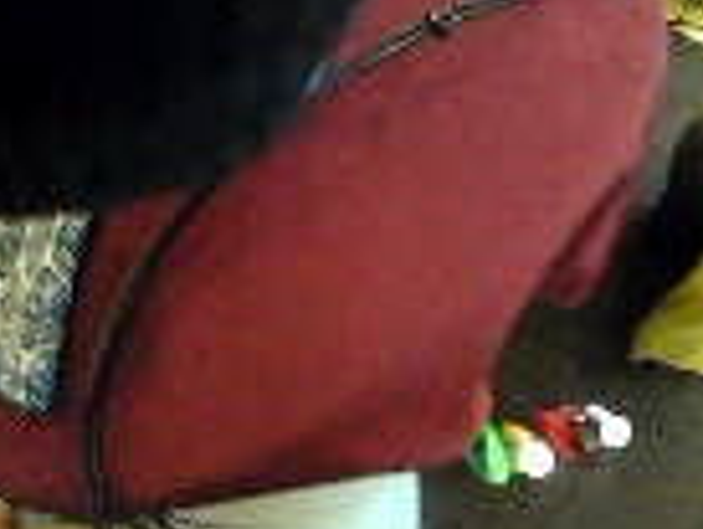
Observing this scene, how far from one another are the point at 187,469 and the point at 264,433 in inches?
1.73

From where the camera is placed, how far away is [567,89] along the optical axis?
0.179 m

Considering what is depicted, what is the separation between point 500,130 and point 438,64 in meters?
0.053

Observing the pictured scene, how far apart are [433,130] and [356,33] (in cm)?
7.8

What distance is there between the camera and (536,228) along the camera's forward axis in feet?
0.533

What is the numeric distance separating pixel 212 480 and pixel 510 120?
0.727 feet

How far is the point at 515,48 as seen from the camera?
7.54 inches

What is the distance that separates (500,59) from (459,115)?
47 mm

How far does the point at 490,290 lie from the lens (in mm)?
160

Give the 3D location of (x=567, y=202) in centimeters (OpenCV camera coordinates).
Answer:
(9.9, -3.3, 16.5)

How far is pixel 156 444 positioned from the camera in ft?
0.548

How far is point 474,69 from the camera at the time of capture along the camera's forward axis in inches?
7.52

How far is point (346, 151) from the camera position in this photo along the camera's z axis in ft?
0.625

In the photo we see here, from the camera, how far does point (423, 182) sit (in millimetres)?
178

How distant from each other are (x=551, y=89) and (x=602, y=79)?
0.035 meters

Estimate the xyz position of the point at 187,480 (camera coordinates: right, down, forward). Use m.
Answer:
(-0.082, 0.094, 0.163)

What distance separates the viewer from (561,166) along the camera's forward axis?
16.8 centimetres

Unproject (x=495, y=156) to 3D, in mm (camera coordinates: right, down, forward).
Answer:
(65, -53, 175)
